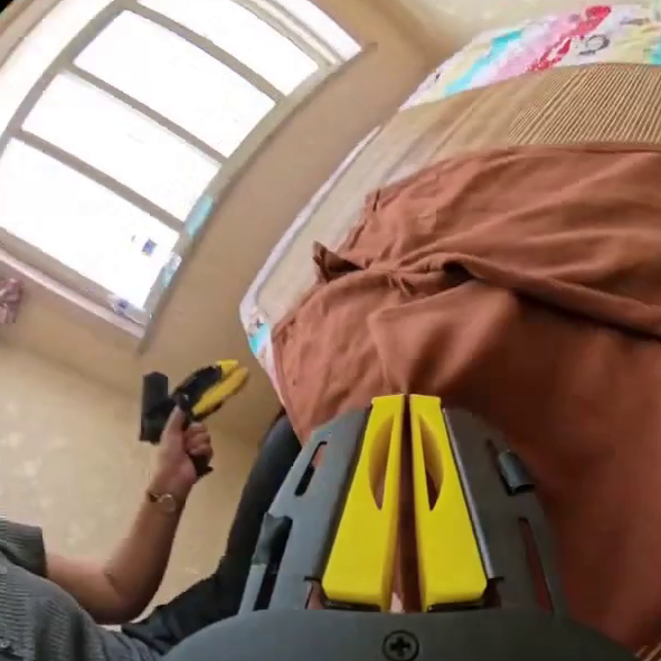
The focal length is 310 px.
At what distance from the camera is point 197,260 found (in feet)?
5.315

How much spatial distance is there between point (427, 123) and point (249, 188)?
103.0cm

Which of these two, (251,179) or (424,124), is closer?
(424,124)

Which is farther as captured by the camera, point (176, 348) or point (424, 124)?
point (176, 348)

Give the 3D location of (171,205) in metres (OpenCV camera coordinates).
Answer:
(-0.898, -0.721, 1.647)

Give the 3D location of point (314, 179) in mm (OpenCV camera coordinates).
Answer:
(-111, -808, 1639)

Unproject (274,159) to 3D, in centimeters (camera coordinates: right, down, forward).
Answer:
(-32.2, -90.0, 157.8)

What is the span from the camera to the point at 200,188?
5.504 ft

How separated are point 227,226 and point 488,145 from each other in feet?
4.517

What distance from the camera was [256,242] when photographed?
5.479ft

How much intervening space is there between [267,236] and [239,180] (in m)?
0.334

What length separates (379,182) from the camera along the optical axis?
822 millimetres

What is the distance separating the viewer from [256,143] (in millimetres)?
1546

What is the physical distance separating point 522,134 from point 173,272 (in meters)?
1.612

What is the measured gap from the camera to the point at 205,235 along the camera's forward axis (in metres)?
1.601

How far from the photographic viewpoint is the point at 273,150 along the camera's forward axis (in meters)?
1.563

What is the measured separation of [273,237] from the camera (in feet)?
5.516

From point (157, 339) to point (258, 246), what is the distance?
0.737 m

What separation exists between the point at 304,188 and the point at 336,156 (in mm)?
245

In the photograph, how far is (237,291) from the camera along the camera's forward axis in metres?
1.713

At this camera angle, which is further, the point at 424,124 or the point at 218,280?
the point at 218,280
